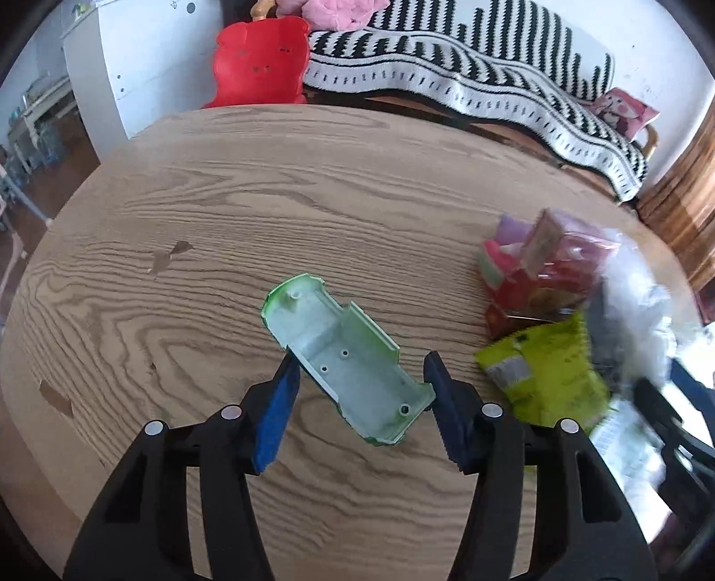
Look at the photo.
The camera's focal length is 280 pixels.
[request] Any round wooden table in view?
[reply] yes
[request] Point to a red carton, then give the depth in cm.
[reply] 541,273, 13 centimetres
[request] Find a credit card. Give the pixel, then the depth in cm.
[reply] I don't see the credit card anywhere in the frame.
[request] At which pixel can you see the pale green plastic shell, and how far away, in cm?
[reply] 343,357, 11 centimetres
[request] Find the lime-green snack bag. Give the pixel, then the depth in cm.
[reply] 546,371, 12 centimetres
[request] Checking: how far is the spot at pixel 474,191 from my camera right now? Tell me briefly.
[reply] The spot at pixel 474,191 sits about 25 centimetres away.
